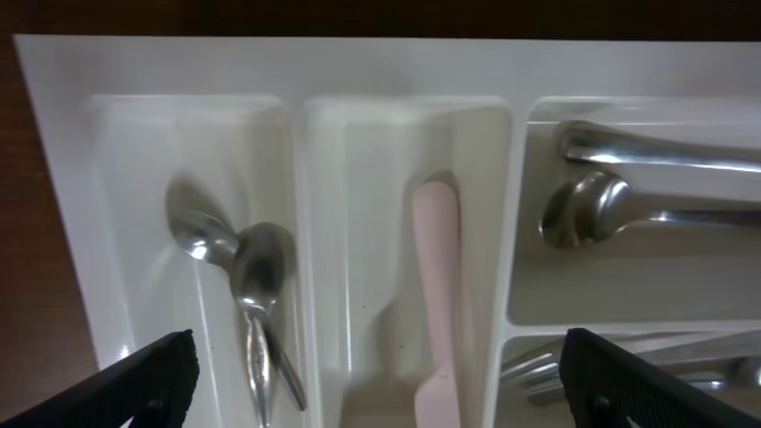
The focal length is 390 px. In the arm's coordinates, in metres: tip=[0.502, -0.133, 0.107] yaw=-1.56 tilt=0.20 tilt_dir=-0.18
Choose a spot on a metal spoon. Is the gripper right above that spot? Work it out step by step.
Metal spoon: pixel (596, 206)
Spot straight below the gripper: (371, 223)
Error right in the image ≈ 0.109 m
Error up in the image ≈ 0.015 m
Image right, in the arm's axes = (cos(yaw), sin(yaw)) = (cos(-1.56), sin(-1.56)) = (0.011, -1.000)
Image up, in the arm's axes = (-sin(yaw), cos(yaw)) = (1.000, 0.011)
Move = error right · image right + error up · image up = 0.109 · (0.011, -1.000) + 0.015 · (1.000, 0.011) = (0.016, -0.109) m
Target = tip + move = (0.502, -0.133) + (0.016, -0.109) = (0.518, -0.242) m
Distance to move = √(0.016² + (-0.109)²) = 0.110 m
Lined up (within 0.02 m)? 0.110 ≥ 0.02, so no
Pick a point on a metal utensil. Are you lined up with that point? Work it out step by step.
Metal utensil: pixel (592, 143)
Spot straight below the gripper: (371, 223)
Error right in the image ≈ 0.109 m
Error up in the image ≈ 0.044 m
Image right, in the arm's axes = (cos(yaw), sin(yaw)) = (cos(-1.56), sin(-1.56)) = (0.011, -1.000)
Image up, in the arm's axes = (-sin(yaw), cos(yaw)) = (1.000, 0.011)
Move = error right · image right + error up · image up = 0.109 · (0.011, -1.000) + 0.044 · (1.000, 0.011) = (0.045, -0.109) m
Target = tip + move = (0.502, -0.133) + (0.045, -0.109) = (0.547, -0.242) m
Distance to move = √(0.045² + (-0.109)²) = 0.118 m
Lined up (within 0.02 m)? 0.118 ≥ 0.02, so no
